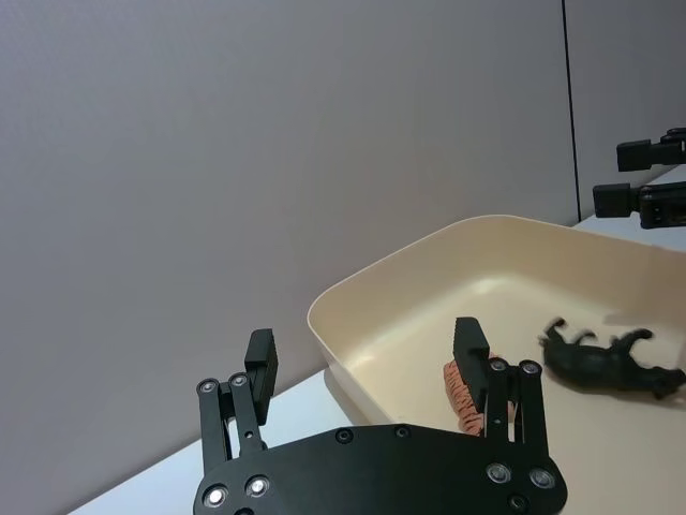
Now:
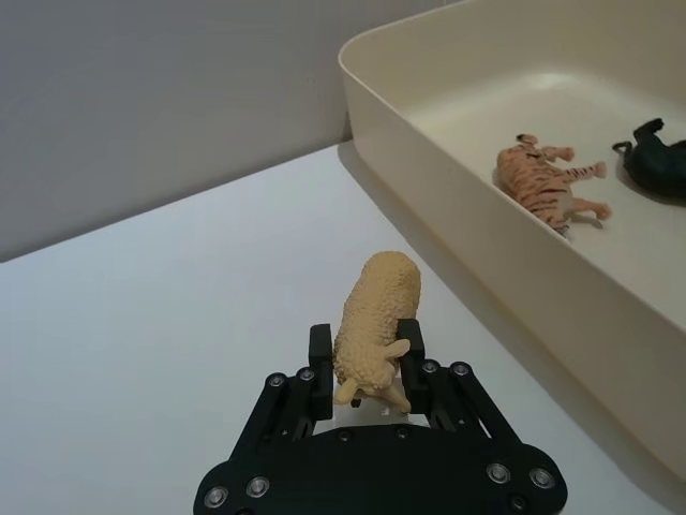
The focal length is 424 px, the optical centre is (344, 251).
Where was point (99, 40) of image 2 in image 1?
[136, 344]
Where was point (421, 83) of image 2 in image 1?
[380, 312]
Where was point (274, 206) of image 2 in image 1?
[272, 438]
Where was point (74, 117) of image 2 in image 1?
[118, 397]
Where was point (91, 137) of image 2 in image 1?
[130, 409]
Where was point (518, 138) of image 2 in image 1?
hidden
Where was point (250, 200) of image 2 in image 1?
hidden
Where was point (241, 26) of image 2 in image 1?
[234, 310]
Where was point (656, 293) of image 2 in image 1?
[581, 485]
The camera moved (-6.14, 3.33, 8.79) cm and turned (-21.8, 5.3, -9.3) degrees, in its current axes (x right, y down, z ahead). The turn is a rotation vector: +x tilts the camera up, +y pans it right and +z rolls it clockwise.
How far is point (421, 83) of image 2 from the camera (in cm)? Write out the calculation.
Match in image 1: (380, 312)
Lens distortion: small
Corrected for the turn = (380, 312) rotated by (21.8, -5.3, 9.3) degrees = (344, 151)
Shift in x = 344 - 421 = -77 px
Pixels from centre = 344 - 344 = 0 px
Depth = (focal length × move right - pixels from centre × move ahead) / shift = (424 × (-6.14) - 0 × 8.79) / (-77) = (-2603.36 - 0) / (-77) = -2603.36 / (-77) = 33.8 cm
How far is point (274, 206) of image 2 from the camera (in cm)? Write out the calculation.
Match in image 1: (272, 438)
Lens distortion: small
Corrected for the turn = (272, 438) rotated by (21.8, -5.3, 9.3) degrees = (223, 252)
Shift in x = 223 - 274 = -51 px
Pixels from centre = 223 - 344 = -121 px
Depth = (focal length × move right - pixels from centre × move ahead) / shift = (424 × (-6.14) - (-121) × 8.79) / (-51) = (-2603.36 - (-1063.59)) / (-51) = -1539.77 / (-51) = 30.2 cm
